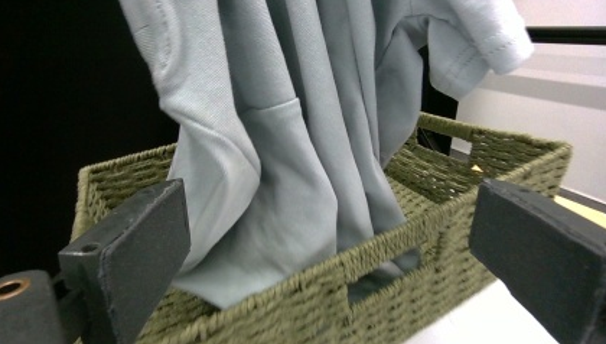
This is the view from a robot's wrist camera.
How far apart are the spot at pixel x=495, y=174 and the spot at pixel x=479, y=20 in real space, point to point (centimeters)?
21.6cm
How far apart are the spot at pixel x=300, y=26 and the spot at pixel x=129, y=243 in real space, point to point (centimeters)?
12.8cm
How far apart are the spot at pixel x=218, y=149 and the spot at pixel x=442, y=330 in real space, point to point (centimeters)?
23.7cm
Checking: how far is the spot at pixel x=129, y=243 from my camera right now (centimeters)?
6.8cm
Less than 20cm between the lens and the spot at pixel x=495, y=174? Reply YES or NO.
NO
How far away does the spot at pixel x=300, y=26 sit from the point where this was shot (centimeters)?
15.4cm
